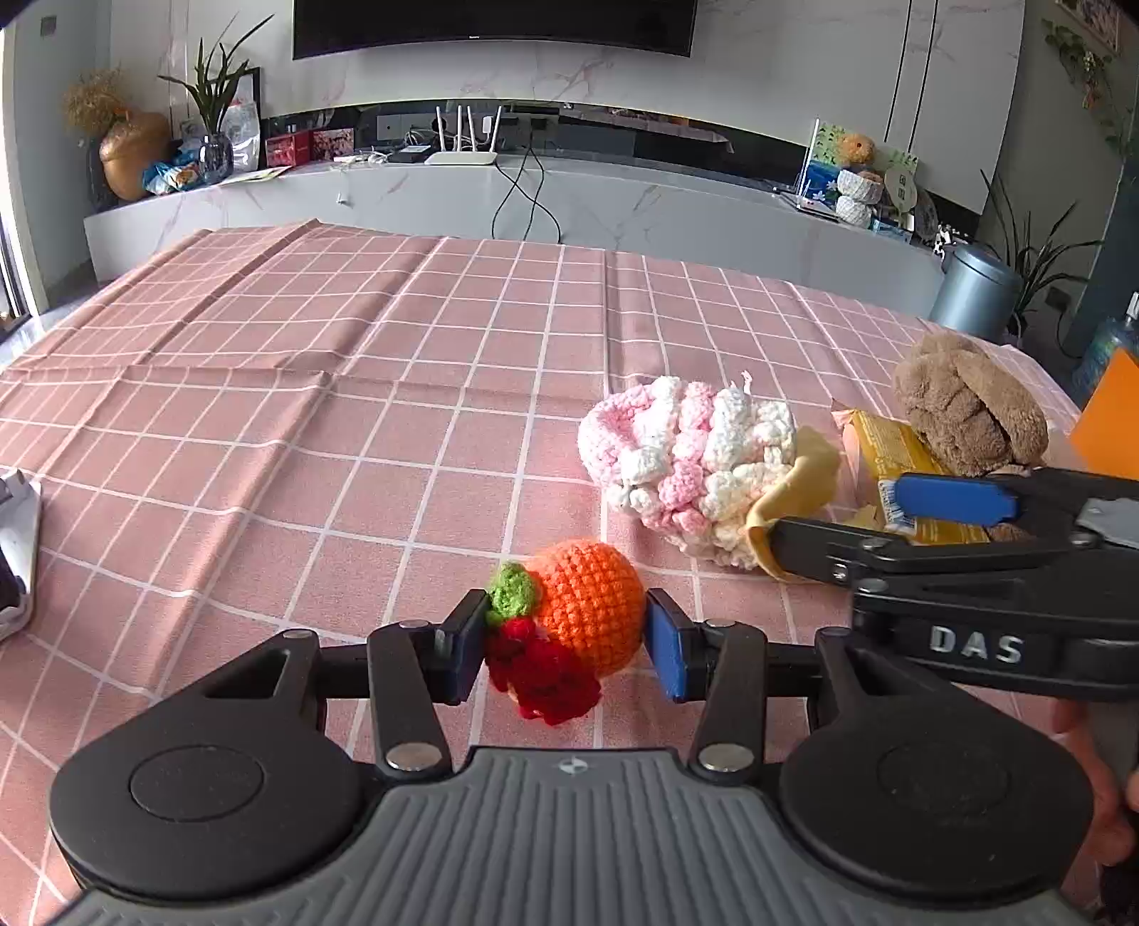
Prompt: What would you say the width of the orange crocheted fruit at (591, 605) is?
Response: ~3.6 centimeters.

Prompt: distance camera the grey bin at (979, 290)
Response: ~110.4 centimeters.

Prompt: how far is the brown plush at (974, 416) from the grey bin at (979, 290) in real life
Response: ~139.5 centimeters.

